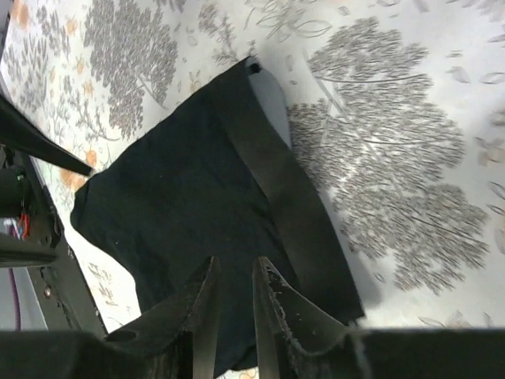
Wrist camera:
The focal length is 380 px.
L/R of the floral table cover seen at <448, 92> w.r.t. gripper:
right
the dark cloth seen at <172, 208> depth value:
26.7 centimetres
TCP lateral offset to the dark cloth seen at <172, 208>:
4.5 centimetres to the left
